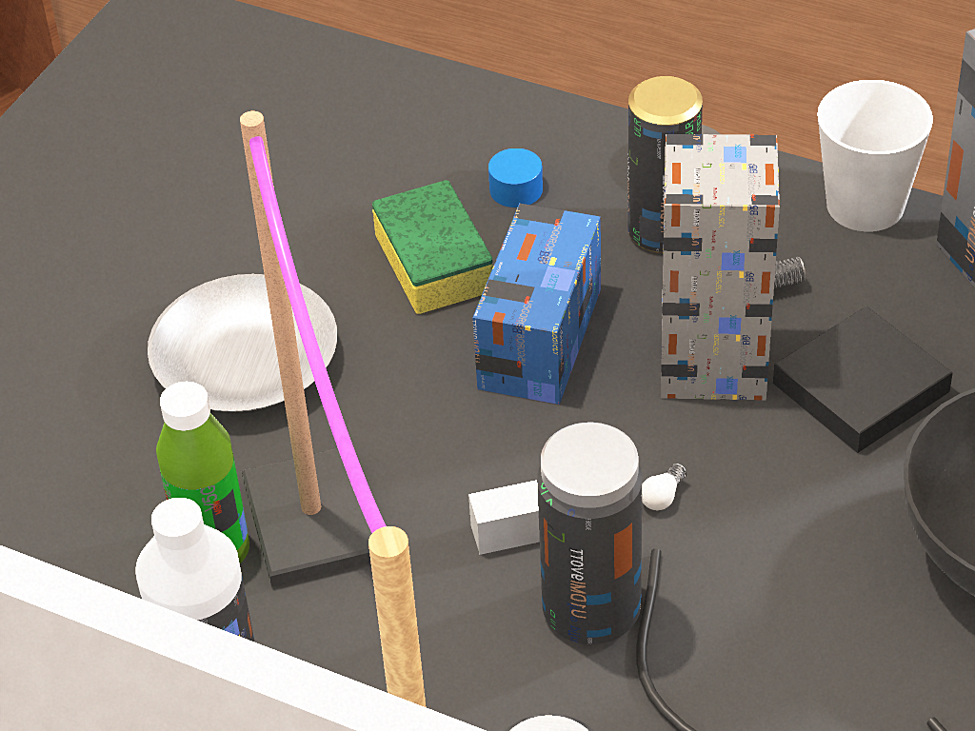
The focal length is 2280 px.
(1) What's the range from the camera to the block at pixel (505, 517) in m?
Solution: 1.50 metres.
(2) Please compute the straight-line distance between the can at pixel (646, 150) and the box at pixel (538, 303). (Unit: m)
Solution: 0.15 metres.
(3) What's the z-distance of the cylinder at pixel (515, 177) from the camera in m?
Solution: 1.74 metres.
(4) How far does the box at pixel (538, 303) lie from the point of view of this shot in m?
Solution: 1.57 metres.
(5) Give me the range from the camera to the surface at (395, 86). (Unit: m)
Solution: 1.86 metres.
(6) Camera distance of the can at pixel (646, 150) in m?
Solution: 1.64 metres.
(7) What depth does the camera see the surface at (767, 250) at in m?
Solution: 1.50 metres.
